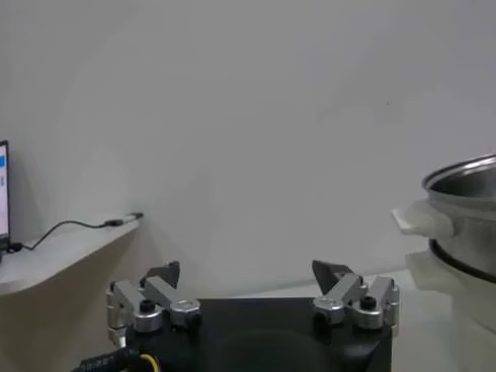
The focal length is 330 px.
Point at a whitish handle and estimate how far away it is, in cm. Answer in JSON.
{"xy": [419, 218], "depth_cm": 33.3}
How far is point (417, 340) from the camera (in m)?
0.444
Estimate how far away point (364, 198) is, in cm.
65.2
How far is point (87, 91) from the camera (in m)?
0.721
